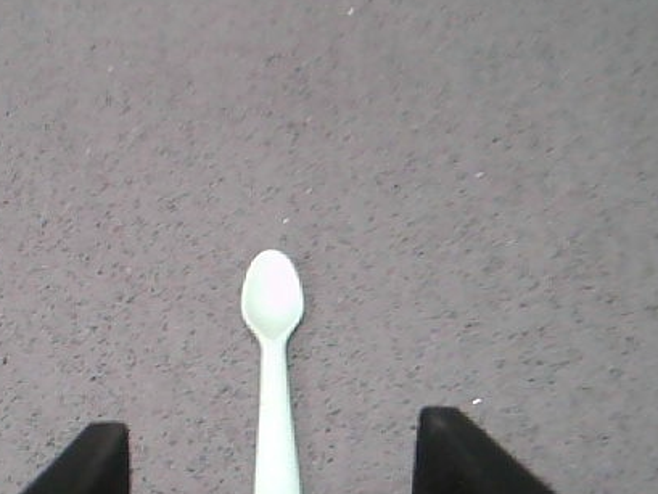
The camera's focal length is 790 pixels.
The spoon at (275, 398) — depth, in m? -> 0.380 m
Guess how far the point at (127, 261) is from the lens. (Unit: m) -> 0.434 m
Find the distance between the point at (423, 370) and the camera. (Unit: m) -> 0.401 m
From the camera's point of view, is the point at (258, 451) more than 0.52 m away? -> no
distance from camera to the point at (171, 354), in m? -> 0.401 m
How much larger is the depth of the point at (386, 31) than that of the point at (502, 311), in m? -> 0.130 m
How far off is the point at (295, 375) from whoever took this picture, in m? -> 0.397 m
